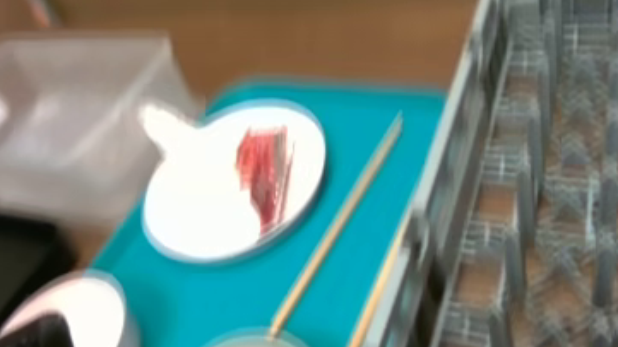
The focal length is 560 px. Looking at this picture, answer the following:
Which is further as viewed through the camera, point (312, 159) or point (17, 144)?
point (17, 144)

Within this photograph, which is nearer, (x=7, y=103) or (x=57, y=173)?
(x=57, y=173)

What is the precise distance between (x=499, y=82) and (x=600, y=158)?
0.121 m

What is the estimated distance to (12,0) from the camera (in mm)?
1069

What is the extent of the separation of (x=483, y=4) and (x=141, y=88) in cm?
33.8

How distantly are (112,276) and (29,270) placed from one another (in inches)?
4.08

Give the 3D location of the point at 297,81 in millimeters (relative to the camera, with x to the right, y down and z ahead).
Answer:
(-13, -111, 662)

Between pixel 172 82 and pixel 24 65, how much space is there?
281mm

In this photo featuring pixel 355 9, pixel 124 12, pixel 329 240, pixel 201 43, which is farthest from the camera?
pixel 124 12

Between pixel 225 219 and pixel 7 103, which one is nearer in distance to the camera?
pixel 225 219

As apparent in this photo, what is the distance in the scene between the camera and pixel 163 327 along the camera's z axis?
18.67 inches

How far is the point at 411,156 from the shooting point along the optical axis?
1.688 ft

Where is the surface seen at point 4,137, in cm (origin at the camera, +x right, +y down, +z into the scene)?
(-41.1, -5.0, 76.7)

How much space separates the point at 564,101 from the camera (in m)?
0.486

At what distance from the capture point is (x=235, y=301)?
0.468m

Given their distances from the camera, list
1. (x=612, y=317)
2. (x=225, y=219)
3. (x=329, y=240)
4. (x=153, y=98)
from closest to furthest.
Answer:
(x=612, y=317), (x=329, y=240), (x=225, y=219), (x=153, y=98)

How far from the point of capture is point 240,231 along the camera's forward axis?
1.688 feet

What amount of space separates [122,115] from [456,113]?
0.325m

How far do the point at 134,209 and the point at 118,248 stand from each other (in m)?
0.043

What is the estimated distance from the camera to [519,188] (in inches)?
15.90

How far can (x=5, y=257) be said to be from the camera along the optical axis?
0.602 m

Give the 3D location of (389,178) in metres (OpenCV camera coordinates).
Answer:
(0.074, 0.004, 0.505)

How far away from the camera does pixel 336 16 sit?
0.737m
